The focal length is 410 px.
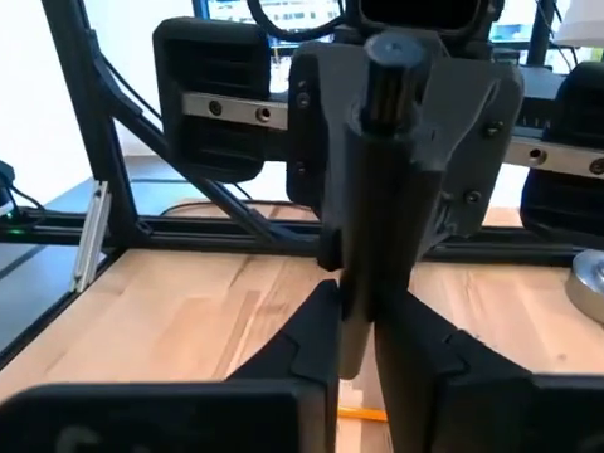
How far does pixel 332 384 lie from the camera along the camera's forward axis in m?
0.069

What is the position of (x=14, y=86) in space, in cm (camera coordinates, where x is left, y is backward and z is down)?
(172.9, -249.7, -84.5)

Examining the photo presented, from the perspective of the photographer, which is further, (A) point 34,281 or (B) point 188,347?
(A) point 34,281

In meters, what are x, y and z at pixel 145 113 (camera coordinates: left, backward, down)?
(0.201, -0.530, -0.145)

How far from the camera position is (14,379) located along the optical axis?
0.398m

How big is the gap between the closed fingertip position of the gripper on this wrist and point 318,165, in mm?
68

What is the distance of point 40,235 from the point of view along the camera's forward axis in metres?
0.644

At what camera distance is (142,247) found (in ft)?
1.989

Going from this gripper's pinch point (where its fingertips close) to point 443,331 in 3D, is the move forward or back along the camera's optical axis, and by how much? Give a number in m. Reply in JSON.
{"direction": "back", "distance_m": 0.036}

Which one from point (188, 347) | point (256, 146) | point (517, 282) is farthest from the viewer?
point (517, 282)

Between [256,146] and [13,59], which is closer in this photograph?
[256,146]

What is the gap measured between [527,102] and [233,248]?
1.568 feet

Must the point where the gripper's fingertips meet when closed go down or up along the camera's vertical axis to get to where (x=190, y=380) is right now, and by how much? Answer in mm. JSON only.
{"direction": "down", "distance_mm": 131}

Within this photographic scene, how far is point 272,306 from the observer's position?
1.555 ft

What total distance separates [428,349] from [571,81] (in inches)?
4.72

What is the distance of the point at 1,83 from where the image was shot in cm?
242.8

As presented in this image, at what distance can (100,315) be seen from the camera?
47.6cm

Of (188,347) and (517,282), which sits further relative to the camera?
(517,282)

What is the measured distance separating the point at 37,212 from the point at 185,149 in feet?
2.065

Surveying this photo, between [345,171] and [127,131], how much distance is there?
548 millimetres

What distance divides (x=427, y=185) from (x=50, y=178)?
3.240 meters

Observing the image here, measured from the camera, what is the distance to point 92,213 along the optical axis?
1.849 feet

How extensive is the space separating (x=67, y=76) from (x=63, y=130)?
2.747 m

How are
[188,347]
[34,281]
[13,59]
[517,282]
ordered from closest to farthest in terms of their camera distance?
[188,347] → [517,282] → [34,281] → [13,59]

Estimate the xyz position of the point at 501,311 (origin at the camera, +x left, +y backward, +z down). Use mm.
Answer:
(-223, -445, 95)

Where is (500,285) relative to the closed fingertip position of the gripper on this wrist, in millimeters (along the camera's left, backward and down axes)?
(-227, -377, 53)

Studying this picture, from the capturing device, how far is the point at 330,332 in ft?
0.243
